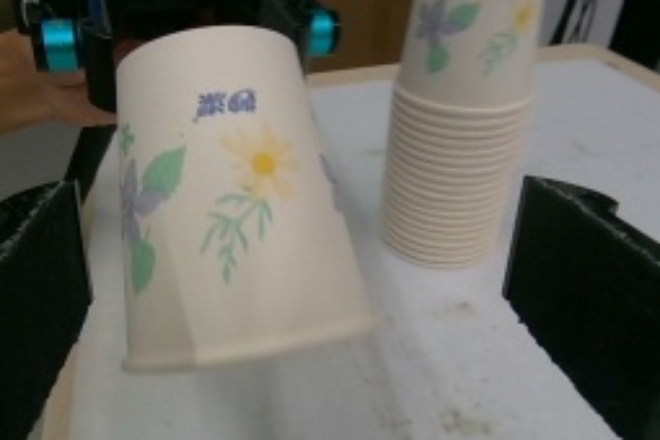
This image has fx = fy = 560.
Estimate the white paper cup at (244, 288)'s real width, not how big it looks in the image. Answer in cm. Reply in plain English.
The span of the white paper cup at (244, 288) from edge to edge is 5.3 cm.
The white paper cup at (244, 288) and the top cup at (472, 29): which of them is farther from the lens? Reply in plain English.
Between the white paper cup at (244, 288) and the top cup at (472, 29), the more distant from the lens is the top cup.
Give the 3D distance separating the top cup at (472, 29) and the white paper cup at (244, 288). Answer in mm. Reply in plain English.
The 3D distance between the top cup at (472, 29) and the white paper cup at (244, 288) comes to 197 mm.
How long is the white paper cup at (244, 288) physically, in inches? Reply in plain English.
Based on the photo, the length of the white paper cup at (244, 288) is estimated at 3.2 in.
